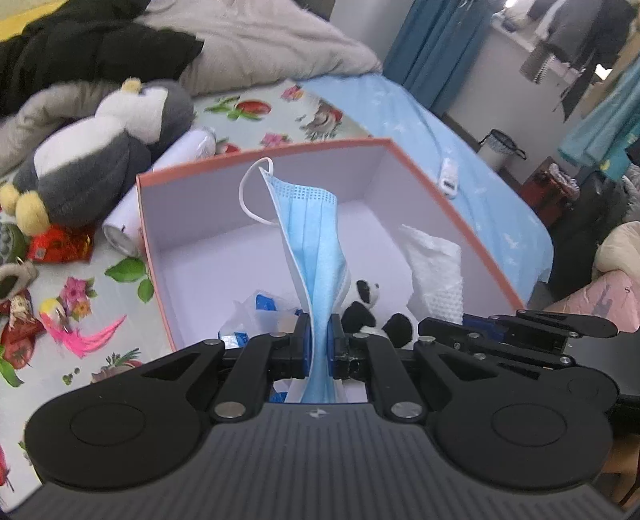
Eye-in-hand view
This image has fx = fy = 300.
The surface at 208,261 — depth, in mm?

331 mm

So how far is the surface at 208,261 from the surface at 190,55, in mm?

386 mm

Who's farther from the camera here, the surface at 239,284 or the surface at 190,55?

the surface at 190,55

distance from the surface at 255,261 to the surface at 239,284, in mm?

36 mm

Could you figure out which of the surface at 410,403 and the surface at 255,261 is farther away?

the surface at 255,261

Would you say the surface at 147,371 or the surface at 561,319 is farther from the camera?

the surface at 561,319

